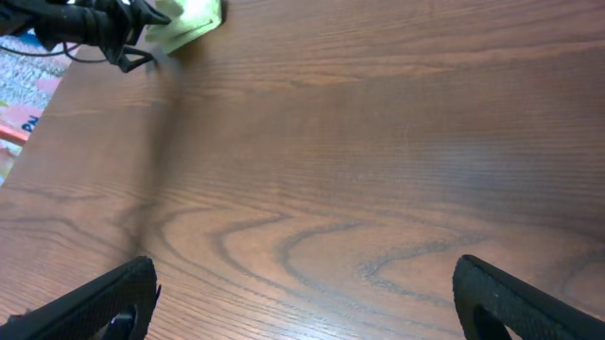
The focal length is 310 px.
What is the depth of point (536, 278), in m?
0.235
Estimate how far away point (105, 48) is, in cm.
52.7
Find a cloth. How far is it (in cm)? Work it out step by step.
Location: (194, 14)
Edge pixels: (151, 26), (216, 26)
Apparent size = 216 - 151 = 65 px
Real size ≈ 12.3 cm
Depth = focal length × real size / apparent size = 310 × 12.3 / 65 = 58.7 cm
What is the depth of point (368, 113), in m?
0.359
